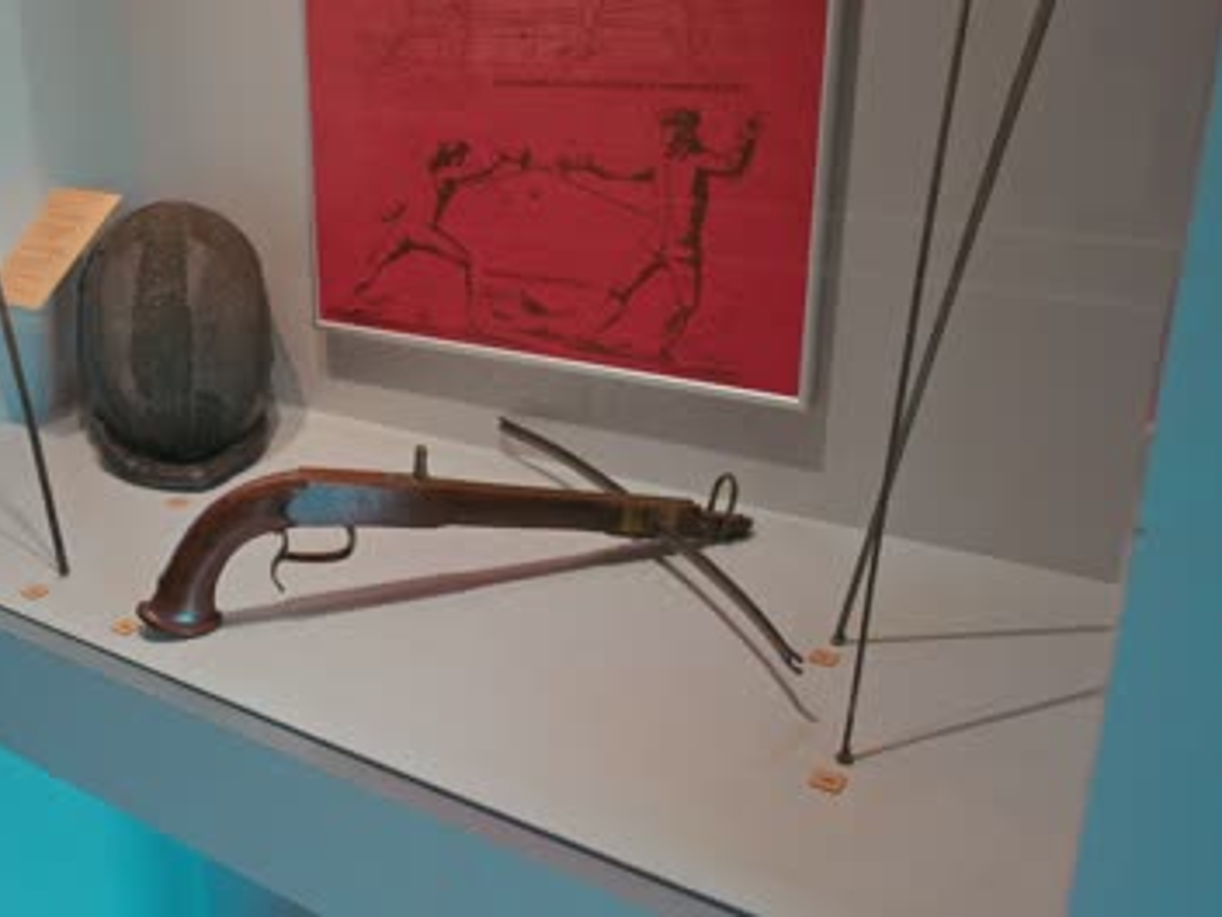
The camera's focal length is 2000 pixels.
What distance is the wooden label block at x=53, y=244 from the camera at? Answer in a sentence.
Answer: The wooden label block at x=53, y=244 appears at a camera distance of 1.650 metres.
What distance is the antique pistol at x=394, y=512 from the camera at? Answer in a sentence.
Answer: The antique pistol at x=394, y=512 appears at a camera distance of 1.372 metres.
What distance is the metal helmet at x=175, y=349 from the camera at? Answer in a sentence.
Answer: The metal helmet at x=175, y=349 appears at a camera distance of 1.560 metres.
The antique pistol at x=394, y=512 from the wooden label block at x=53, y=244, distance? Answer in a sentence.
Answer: Taking depth into account, the antique pistol at x=394, y=512 and the wooden label block at x=53, y=244 are 0.452 metres apart.
